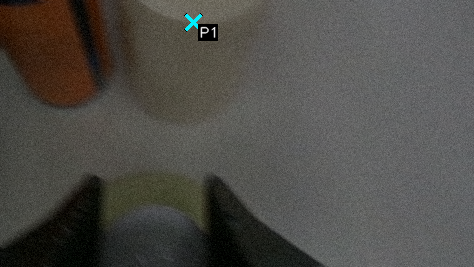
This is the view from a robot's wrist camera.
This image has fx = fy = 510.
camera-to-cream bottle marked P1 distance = 19.7 centimetres
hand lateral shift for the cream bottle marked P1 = 1.4 centimetres to the right
